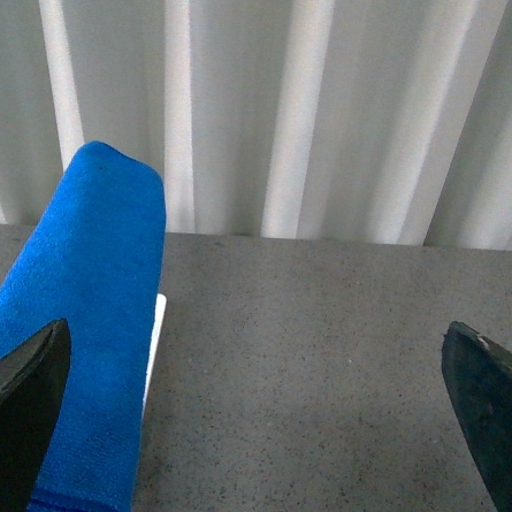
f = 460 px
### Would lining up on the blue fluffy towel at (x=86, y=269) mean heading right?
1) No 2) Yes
1) No

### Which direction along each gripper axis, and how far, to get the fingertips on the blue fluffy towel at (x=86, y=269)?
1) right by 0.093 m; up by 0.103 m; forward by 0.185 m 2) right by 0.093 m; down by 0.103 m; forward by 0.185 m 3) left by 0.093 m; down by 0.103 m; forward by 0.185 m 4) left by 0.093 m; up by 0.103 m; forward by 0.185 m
3) left by 0.093 m; down by 0.103 m; forward by 0.185 m

